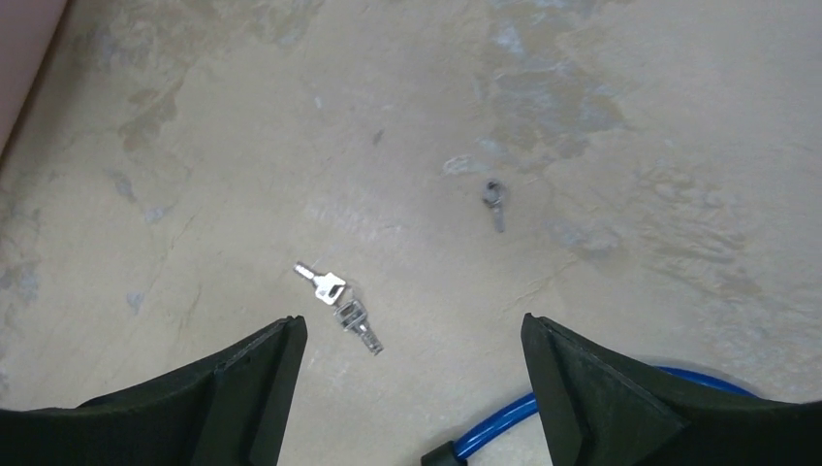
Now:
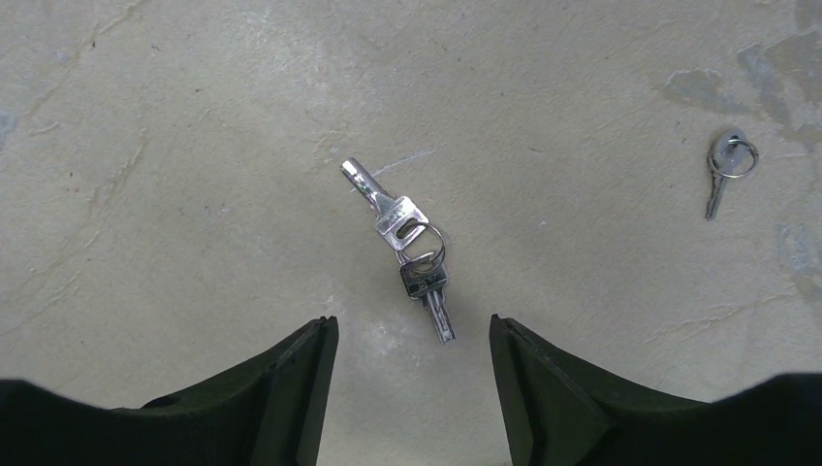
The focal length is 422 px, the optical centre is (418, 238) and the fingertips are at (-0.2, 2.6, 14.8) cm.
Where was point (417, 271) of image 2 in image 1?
[345, 313]
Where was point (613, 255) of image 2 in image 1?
[454, 270]
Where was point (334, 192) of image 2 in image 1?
[294, 283]
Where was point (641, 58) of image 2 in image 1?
[426, 161]
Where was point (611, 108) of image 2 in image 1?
[420, 192]
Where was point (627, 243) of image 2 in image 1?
[459, 260]
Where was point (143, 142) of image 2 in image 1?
[199, 287]
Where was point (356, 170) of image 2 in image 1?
[302, 267]
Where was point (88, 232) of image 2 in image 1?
[180, 344]
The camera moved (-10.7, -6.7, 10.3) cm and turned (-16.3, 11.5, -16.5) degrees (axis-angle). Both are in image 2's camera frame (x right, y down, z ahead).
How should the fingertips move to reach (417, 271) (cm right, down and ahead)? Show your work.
Same point in image 1: (345, 313)
Lens distortion: small
With the camera's turn undone = (345, 313) rotated by (16.3, -11.5, 16.5) degrees = (252, 156)
Shift in x = 252 - 417 = -165 px
Pixels from centre = 252 - 418 = -166 px
Depth = (focal length × move right - pixels from centre × move ahead) / shift = (422 × (-10.7) - (-166) × 10.3) / (-165) = (-4515.4 - (-1709.8)) / (-165) = -2805.6 / (-165) = 17.0 cm
Right of the camera = (x - centre x) × depth / focal length = (417 - 418) × 17.0 / 422 = 0.0 cm
Down from the camera = (y - centre y) × depth / focal length = (271 - 238) × 17.0 / 422 = 1.3 cm
From the fingertips = (right, down, depth) - fingertips = (0.0, 1.3, 17.0) - (-0.2, 2.6, 14.8) = (0.2, -1.3, 2.2) cm
Is that point where the fingertips would close? no
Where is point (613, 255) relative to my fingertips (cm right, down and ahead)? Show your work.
Same point in image 1: (454, 270)
Lens distortion: small
With the camera's turn undone = (454, 270) rotated by (16.3, -11.5, 16.5) degrees = (376, 147)
Shift in x = 376 - 613 = -237 px
Pixels from centre = 376 - 418 = -42 px
Depth = (focal length × move right - pixels from centre × move ahead) / shift = (422 × (-10.7) - (-42) × 10.3) / (-237) = (-4515.4 - (-432.6)) / (-237) = -4082.8 / (-237) = 17.2 cm
Right of the camera = (x - centre x) × depth / focal length = (613 - 418) × 17.2 / 422 = 7.9 cm
Down from the camera = (y - centre y) × depth / focal length = (255 - 238) × 17.2 / 422 = 0.7 cm
From the fingertips = (right, down, depth) - fingertips = (7.9, 0.7, 17.2) - (-0.2, 2.6, 14.8) = (8.1, -1.9, 2.4) cm
Is that point where the fingertips would close? no
